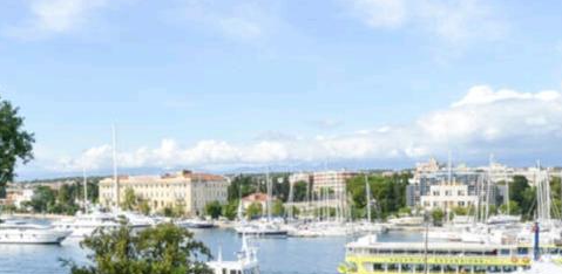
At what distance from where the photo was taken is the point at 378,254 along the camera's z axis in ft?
247

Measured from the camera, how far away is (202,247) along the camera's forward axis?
2419cm

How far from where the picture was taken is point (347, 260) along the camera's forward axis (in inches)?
3021

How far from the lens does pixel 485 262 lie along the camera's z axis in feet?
241

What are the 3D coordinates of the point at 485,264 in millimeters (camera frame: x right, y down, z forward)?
(18179, 11428, 73341)

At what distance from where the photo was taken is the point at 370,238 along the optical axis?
7786 cm

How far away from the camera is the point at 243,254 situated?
167 feet

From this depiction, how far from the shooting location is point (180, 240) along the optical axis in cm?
2351

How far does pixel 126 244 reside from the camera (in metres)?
23.4

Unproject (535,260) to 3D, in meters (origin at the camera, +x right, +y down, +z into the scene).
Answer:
(16.29, 8.00, 52.95)

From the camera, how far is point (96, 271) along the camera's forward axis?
75.7ft

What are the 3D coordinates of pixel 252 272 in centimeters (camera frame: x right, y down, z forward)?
(-171, 823, 4883)
